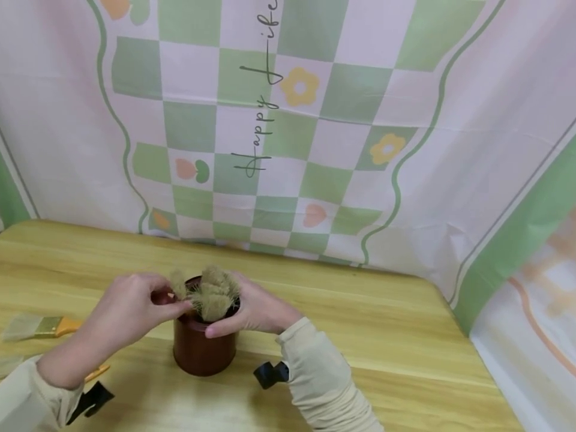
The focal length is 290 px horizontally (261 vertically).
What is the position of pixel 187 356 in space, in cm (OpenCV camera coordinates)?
(-14.8, 23.0, 40.9)

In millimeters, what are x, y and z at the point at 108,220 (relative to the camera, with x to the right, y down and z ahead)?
(-428, 13, 639)

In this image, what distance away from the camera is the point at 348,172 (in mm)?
531

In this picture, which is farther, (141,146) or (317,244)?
(317,244)

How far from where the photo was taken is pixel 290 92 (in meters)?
0.450

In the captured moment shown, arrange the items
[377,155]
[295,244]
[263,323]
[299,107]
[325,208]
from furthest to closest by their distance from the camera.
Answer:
1. [295,244]
2. [325,208]
3. [377,155]
4. [299,107]
5. [263,323]

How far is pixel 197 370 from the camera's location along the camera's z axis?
1.399 ft

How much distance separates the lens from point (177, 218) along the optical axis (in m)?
0.611

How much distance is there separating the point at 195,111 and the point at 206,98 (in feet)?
0.095

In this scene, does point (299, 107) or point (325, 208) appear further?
point (325, 208)

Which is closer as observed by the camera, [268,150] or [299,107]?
[299,107]

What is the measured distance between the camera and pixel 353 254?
0.672 m

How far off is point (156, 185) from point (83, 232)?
25.4 cm

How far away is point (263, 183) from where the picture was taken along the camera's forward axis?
1.796ft

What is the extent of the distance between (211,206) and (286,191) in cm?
15.9

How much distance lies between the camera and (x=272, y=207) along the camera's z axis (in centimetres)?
58.1

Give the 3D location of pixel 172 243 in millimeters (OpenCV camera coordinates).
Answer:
(-277, 75, 660)

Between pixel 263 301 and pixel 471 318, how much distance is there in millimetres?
462

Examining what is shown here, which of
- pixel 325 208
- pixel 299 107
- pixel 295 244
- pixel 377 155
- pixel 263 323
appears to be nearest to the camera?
pixel 263 323

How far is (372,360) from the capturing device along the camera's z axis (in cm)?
51.3

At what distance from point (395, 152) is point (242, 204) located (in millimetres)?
295

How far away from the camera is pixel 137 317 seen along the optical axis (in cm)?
27.1

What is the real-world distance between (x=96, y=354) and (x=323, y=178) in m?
0.444
